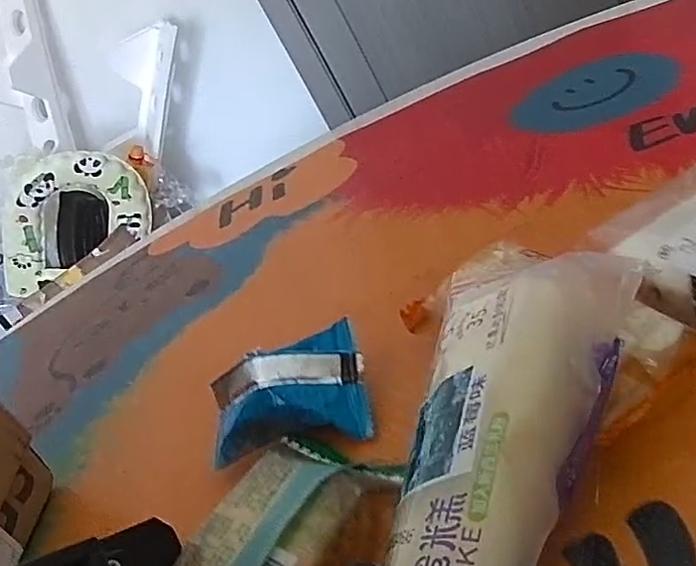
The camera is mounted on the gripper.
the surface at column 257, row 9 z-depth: 1763 millimeters.
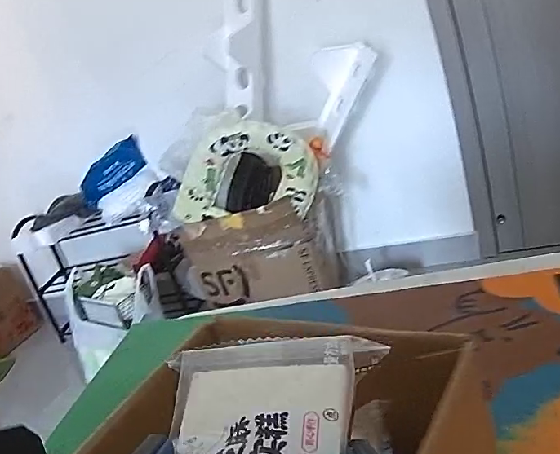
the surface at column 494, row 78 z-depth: 1743 millimeters.
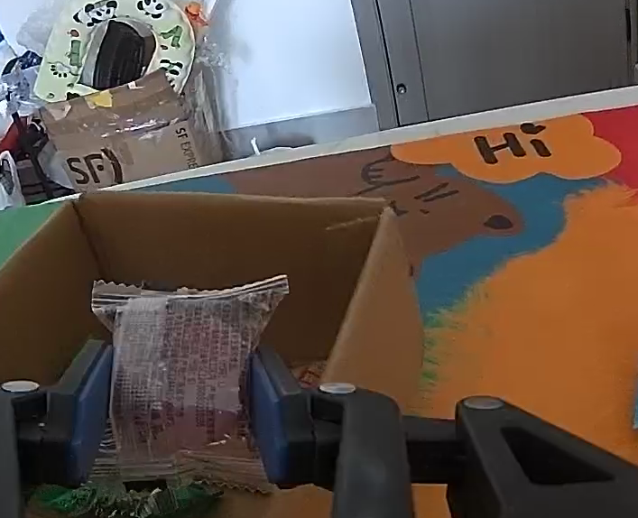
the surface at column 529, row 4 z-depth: 1794 millimeters.
